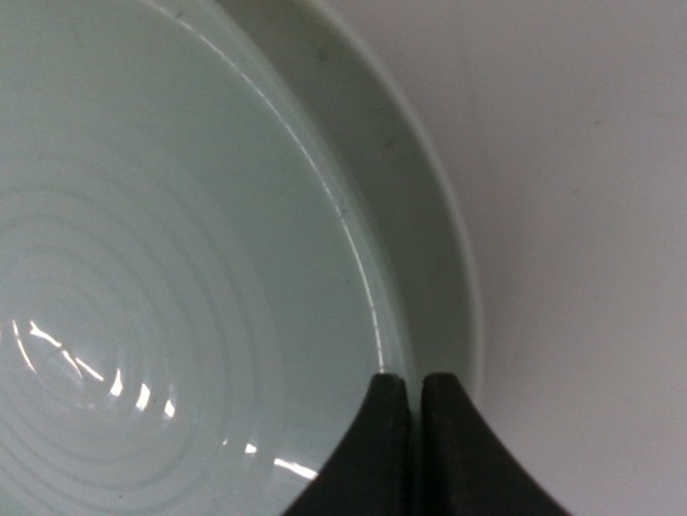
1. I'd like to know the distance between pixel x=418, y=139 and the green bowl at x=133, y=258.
2.8 inches
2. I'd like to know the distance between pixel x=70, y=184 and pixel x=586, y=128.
4.6 inches
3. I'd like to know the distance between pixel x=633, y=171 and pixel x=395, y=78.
2.2 inches
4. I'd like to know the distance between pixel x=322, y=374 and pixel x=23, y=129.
3.5 inches
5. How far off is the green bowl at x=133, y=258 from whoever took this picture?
6.0 inches
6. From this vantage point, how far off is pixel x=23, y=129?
6.0 inches
